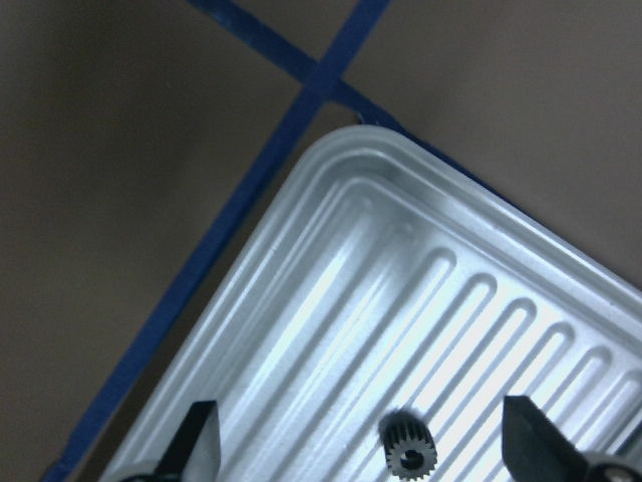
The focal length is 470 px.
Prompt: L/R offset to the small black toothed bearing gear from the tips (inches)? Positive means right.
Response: +0.9

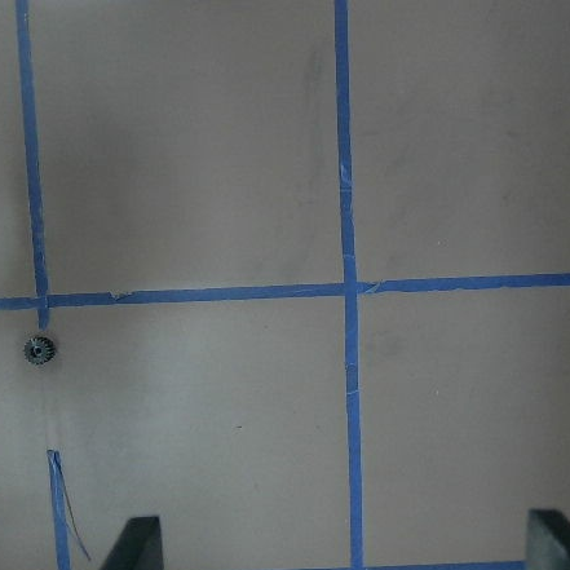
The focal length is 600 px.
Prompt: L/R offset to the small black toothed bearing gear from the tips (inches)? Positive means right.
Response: -8.7

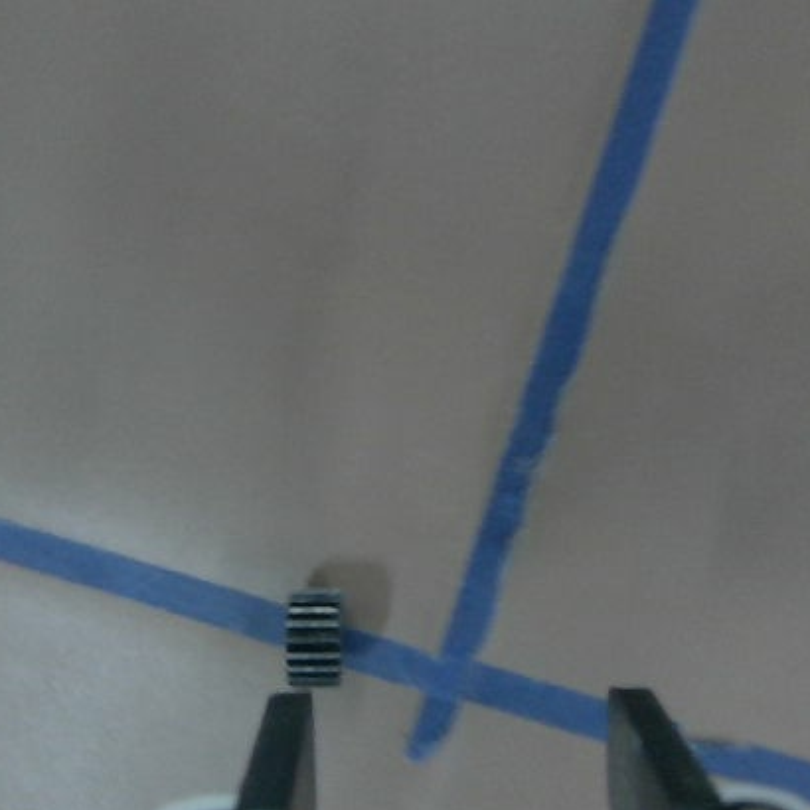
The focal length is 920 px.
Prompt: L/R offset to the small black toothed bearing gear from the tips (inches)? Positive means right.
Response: -1.2

